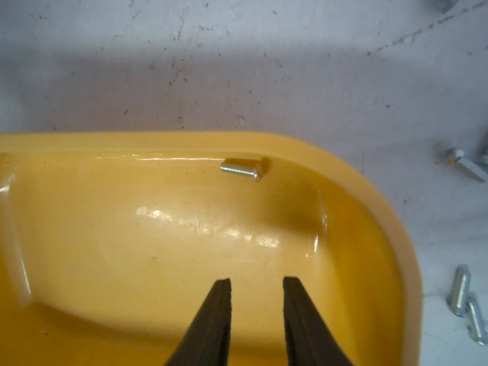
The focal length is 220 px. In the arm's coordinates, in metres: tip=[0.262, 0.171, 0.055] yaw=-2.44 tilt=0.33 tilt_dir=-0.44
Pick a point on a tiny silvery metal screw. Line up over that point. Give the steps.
Tiny silvery metal screw: pixel (244, 170)
Going straight down, the gripper lands at: (265, 242)
Error right in the image ≈ -0.012 m
Error up in the image ≈ 0.043 m
Image right, in the arm's axes = (cos(yaw), sin(yaw)) = (cos(-2.44), sin(-2.44)) = (-0.764, -0.645)
Image up, in the arm's axes = (-sin(yaw), cos(yaw)) = (0.645, -0.764)
Move = error right · image right + error up · image up = -0.012 · (-0.764, -0.645) + 0.043 · (0.645, -0.764) = (0.037, -0.025) m
Target = tip + move = (0.262, 0.171) + (0.037, -0.025) = (0.299, 0.146) m
Distance to move = √(0.037² + (-0.025)²) = 0.045 m
Lined up before moving (within 0.02 m)? 0.045 ≥ 0.02, so no
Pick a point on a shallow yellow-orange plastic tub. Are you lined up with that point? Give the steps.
Shallow yellow-orange plastic tub: pixel (98, 227)
Going straight down, the gripper lands at: (265, 242)
Error right in the image ≈ -0.112 m
Error up in the image ≈ 0.003 m
Image right, in the arm's axes = (cos(yaw), sin(yaw)) = (cos(-2.44), sin(-2.44)) = (-0.764, -0.645)
Image up, in the arm's axes = (-sin(yaw), cos(yaw)) = (0.645, -0.764)
Move = error right · image right + error up · image up = -0.112 · (-0.764, -0.645) + 0.003 · (0.645, -0.764) = (0.088, 0.070) m
Target = tip + move = (0.262, 0.171) + (0.088, 0.070) = (0.350, 0.241) m
Distance to move = √(0.088² + 0.070²) = 0.112 m
Lined up (within 0.02 m)? 0.112 ≥ 0.02, so no
